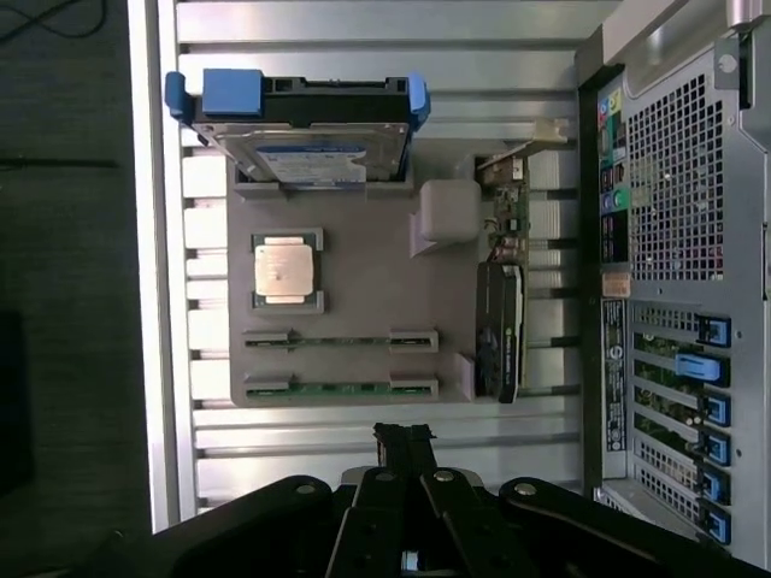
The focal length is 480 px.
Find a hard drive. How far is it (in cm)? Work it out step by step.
Position in the image: (298, 133)
Opposite edges: (189, 127), (412, 134)
Size in the image = sqrt((412 - 189)^2 + (134 - 127)^2) = 223 px
True size: about 10.6 cm
Depth = focal length * true size / size in the image = 480 * 10.6 / 223 = 22.8 cm
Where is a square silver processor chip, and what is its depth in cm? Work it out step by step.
Position in the image: (284, 258)
Opposite edges: (284, 237), (284, 304)
Size in the image = 304 - 237 = 67 px
True size: about 5.0 cm
Depth = focal length * true size / size in the image = 480 * 5.0 / 67 = 35.8 cm
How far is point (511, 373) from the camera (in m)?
0.303
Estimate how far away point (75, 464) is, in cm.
121.1
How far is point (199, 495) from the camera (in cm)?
37.7
